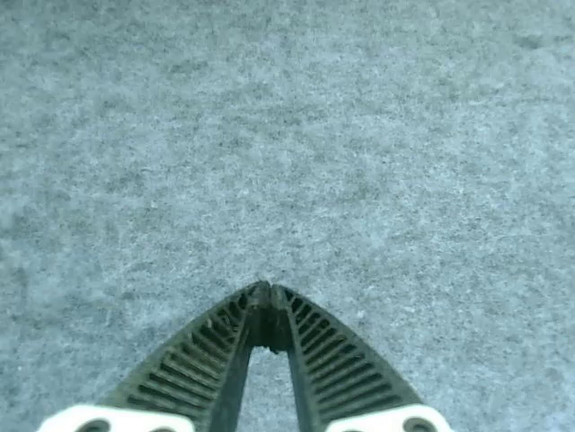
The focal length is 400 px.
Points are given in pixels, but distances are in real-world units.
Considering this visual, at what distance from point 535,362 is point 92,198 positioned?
7.29 inches

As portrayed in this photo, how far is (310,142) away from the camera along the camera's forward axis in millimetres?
183

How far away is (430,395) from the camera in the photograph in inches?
5.80

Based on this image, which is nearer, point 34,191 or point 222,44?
point 34,191

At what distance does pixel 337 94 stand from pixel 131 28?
10.7 cm

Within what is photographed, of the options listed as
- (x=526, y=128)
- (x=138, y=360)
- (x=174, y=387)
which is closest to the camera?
(x=174, y=387)

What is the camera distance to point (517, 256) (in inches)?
6.59

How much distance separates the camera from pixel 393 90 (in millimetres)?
196

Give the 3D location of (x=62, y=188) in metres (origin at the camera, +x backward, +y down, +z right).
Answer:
(-0.168, -0.011, -0.097)

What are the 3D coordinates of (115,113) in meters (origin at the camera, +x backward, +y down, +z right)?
(-0.182, -0.046, -0.082)

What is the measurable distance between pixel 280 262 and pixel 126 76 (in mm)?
114

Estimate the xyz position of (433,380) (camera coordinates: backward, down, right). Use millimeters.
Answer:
(-149, 60, 50)

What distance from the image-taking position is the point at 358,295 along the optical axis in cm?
15.9

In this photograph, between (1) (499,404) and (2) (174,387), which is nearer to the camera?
(2) (174,387)

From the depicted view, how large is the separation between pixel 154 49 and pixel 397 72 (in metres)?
0.118

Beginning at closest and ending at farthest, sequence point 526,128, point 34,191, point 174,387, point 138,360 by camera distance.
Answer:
point 174,387 < point 138,360 < point 34,191 < point 526,128

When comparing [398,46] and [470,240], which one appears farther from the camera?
[398,46]

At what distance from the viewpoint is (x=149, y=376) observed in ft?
0.283

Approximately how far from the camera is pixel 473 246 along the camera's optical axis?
0.168 metres

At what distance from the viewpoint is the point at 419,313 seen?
0.158 meters

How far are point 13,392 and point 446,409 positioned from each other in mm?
153

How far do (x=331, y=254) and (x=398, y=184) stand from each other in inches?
1.74

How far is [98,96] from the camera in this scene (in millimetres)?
185
